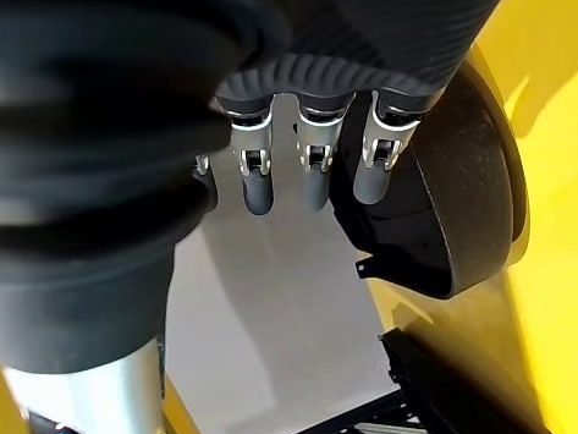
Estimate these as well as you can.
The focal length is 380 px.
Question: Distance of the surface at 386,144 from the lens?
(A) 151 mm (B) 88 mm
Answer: (A)

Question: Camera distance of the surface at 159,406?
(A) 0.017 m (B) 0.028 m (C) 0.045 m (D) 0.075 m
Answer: (D)

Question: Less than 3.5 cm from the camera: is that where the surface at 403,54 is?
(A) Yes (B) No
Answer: (B)

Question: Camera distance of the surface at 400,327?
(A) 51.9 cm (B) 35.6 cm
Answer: (A)

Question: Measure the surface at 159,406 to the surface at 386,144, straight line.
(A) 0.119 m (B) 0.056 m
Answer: (A)

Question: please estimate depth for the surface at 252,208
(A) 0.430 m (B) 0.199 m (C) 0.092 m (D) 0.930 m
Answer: (B)

